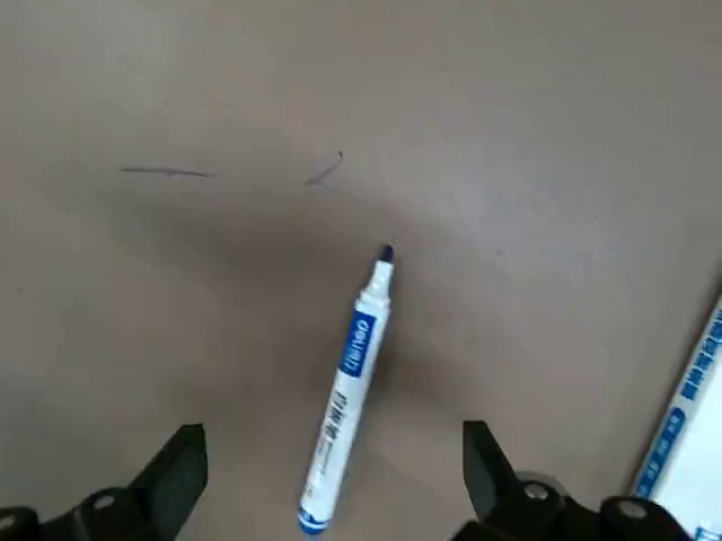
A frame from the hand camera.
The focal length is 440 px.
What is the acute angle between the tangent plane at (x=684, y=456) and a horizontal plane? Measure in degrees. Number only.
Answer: 5
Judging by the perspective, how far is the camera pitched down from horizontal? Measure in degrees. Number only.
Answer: 82
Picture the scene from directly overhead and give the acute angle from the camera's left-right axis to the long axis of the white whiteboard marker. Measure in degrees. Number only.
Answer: 75
